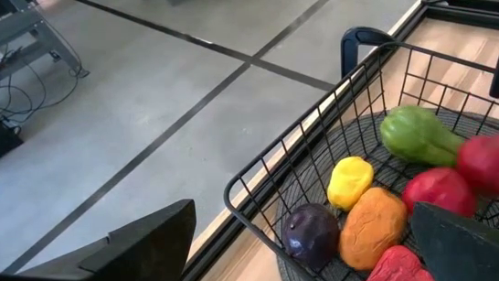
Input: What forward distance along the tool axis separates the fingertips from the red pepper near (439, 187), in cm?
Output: 17.8 cm.
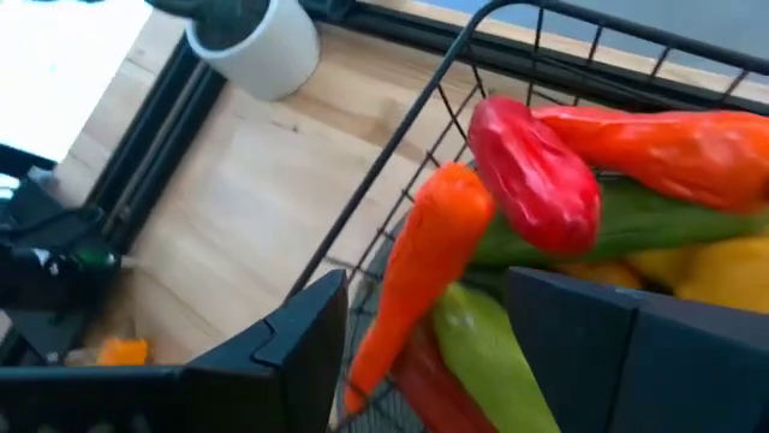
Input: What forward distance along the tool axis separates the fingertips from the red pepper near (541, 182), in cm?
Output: 5.8 cm.
